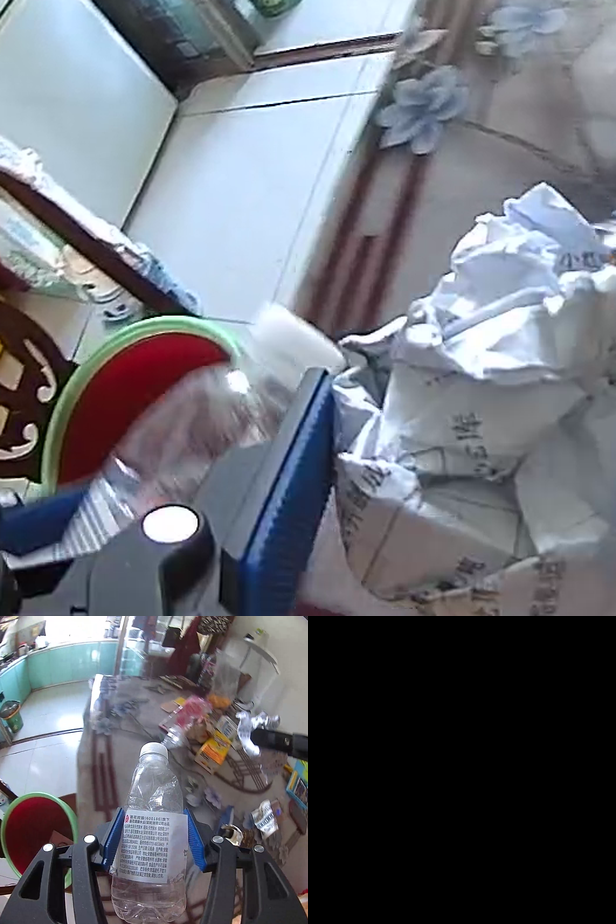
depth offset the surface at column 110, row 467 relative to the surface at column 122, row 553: 6.0 in
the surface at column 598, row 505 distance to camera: 3.8 in
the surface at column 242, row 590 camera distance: 3.1 in
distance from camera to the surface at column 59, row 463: 23.0 in
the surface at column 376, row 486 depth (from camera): 4.0 in
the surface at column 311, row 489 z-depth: 4.1 in
